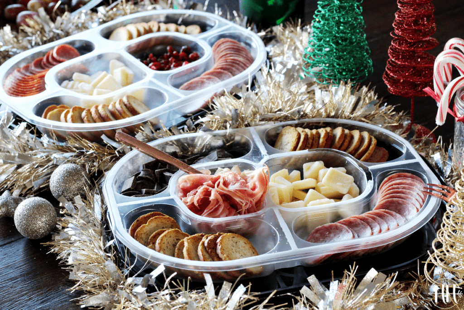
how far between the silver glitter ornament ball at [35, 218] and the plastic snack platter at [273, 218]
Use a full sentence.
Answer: The silver glitter ornament ball at [35, 218] and the plastic snack platter at [273, 218] are 0.242 metres apart.
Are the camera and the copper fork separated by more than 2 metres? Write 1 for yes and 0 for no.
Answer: 0
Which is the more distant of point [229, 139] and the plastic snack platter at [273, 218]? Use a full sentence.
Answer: Ranking point [229, 139] and the plastic snack platter at [273, 218] by depth, the farther comes out as point [229, 139].
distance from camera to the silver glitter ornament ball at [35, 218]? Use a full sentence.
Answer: The depth of the silver glitter ornament ball at [35, 218] is 0.711 metres.
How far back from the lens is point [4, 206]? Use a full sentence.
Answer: The camera sees point [4, 206] at a depth of 0.752 metres.
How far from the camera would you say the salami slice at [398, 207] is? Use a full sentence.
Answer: The salami slice at [398, 207] sits 0.683 metres from the camera.
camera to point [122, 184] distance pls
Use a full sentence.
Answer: In camera coordinates, point [122, 184] has a depth of 0.738 metres.
